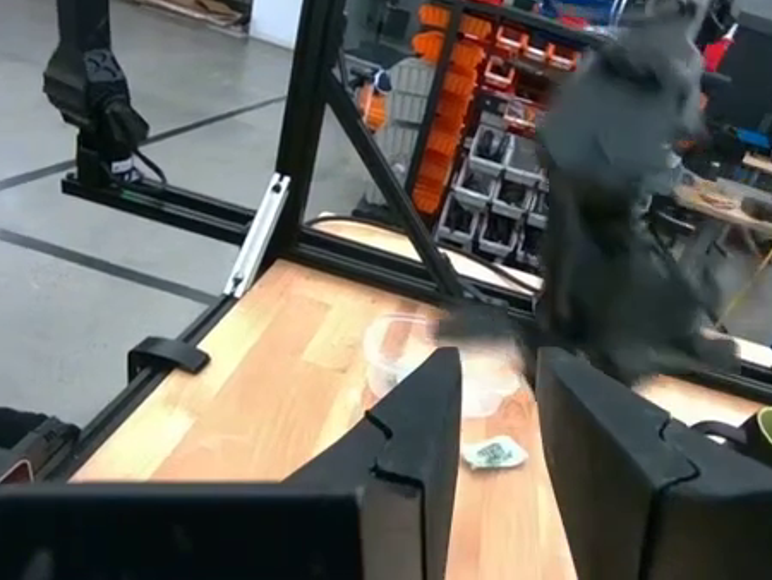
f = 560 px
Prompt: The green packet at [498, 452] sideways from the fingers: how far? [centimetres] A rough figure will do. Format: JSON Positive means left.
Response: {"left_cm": -4}

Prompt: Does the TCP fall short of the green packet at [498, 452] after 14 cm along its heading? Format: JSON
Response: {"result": true}

